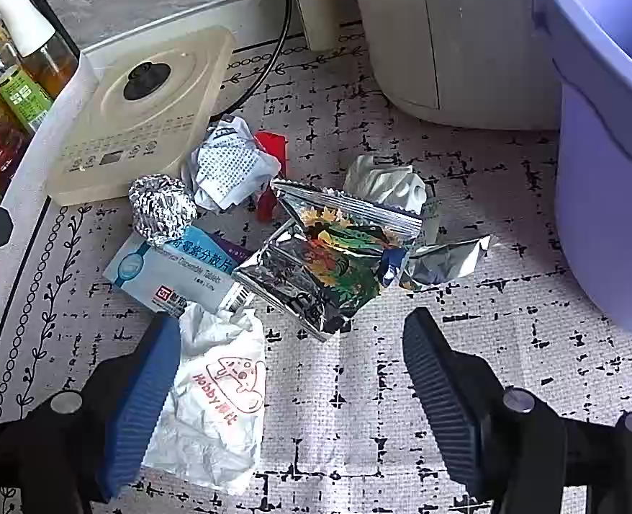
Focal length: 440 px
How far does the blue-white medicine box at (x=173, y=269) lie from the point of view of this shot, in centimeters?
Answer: Its depth is about 27.5 cm.
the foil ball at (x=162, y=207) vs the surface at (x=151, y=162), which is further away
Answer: It would be the surface at (x=151, y=162).
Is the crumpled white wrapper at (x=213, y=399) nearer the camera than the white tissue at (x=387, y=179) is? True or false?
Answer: true
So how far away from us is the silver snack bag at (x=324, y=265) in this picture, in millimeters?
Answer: Maybe 225 mm.
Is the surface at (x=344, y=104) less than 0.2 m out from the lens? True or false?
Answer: false
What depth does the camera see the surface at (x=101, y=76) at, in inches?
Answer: Approximately 19.2 in.
